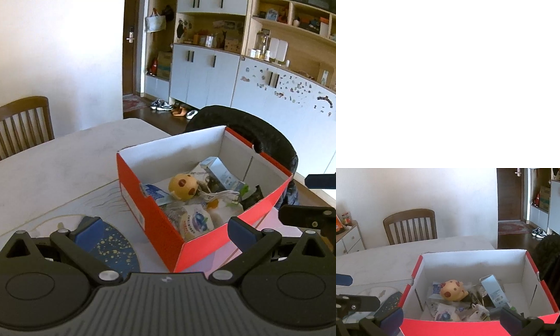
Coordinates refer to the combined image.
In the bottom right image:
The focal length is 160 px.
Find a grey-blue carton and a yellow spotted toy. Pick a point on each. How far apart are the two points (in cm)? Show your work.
Grey-blue carton: pixel (493, 289), depth ≈ 33.5 cm
Yellow spotted toy: pixel (452, 291), depth ≈ 32.1 cm
Gap across the image ≈ 8.8 cm
Depth gap = 33.5 - 32.1 = 1.4 cm
Total distance = √(gap across the image² + depth gap²) = √(8.8² + 1.4²) = 8.9 cm
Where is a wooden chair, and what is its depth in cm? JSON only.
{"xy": [410, 225], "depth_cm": 134.2}
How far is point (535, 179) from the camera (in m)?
2.31
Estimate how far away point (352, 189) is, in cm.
106.8
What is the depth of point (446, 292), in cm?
32.2
